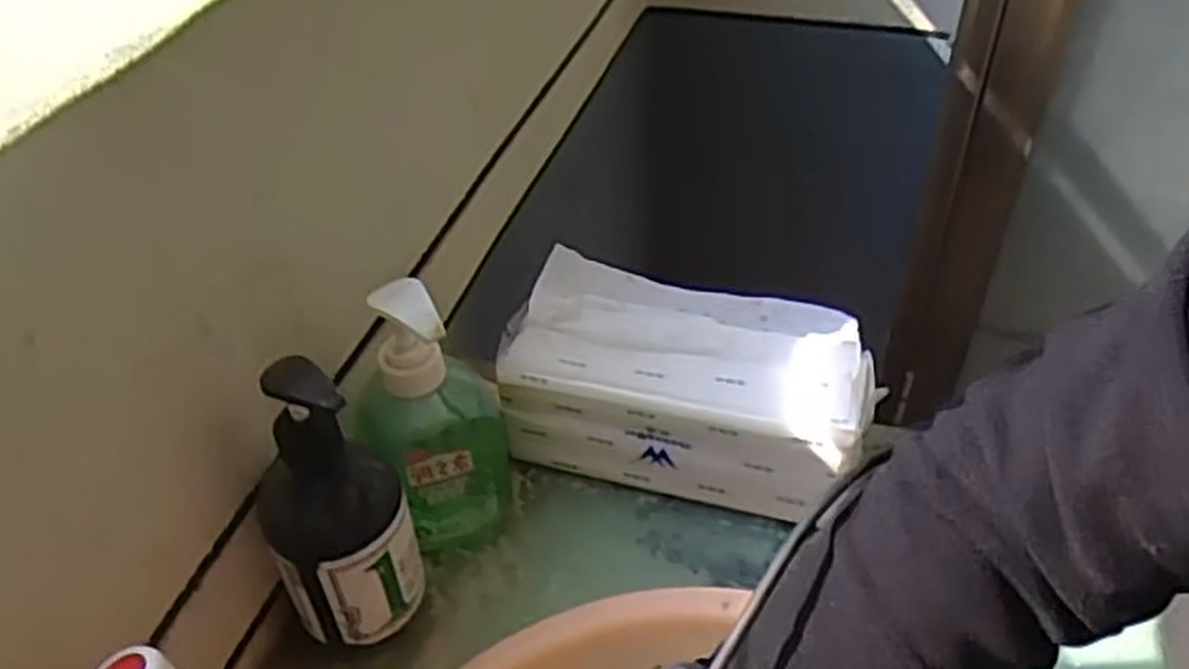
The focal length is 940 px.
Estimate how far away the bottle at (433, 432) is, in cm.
53.7
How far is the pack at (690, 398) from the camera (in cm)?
61.5
